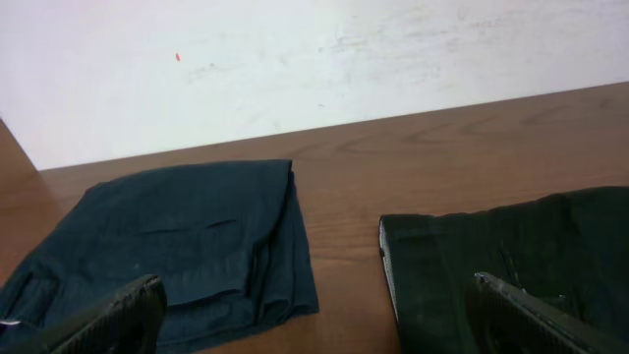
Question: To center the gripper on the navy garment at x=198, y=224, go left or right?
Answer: I'm going with left.

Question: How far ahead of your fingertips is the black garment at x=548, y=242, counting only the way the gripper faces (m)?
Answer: 0.161m more.

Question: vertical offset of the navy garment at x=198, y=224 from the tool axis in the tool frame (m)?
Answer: The up/down offset of the navy garment at x=198, y=224 from the tool axis, in the tool frame, is 0.110m down.

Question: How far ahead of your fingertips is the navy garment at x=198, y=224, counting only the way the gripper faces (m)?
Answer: Roughly 0.194m.

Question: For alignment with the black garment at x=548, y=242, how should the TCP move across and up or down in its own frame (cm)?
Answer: Aligning the claw with the black garment at x=548, y=242 in the gripper frame takes 21.0cm to the right and 10.7cm down.

